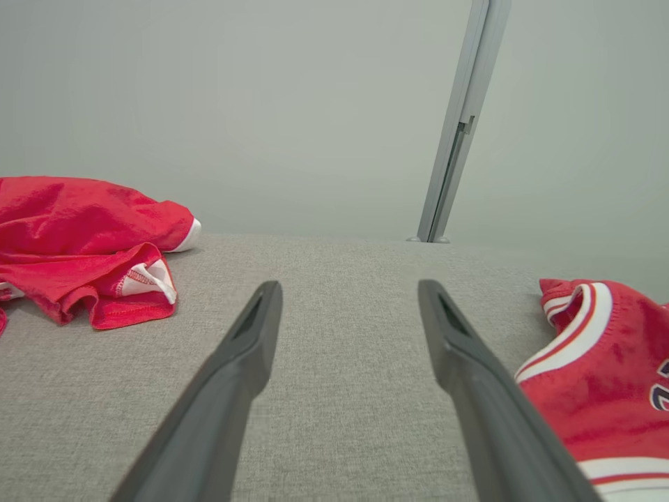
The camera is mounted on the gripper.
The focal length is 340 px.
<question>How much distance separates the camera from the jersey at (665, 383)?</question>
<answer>205 mm</answer>
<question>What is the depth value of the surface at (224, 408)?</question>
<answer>67 mm</answer>
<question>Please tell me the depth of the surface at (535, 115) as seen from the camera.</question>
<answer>634 mm</answer>
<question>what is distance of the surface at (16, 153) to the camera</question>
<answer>602 mm</answer>
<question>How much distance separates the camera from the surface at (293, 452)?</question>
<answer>186 mm</answer>
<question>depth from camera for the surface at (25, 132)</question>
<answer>586 mm</answer>
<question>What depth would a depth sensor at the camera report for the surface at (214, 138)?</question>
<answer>615 mm</answer>
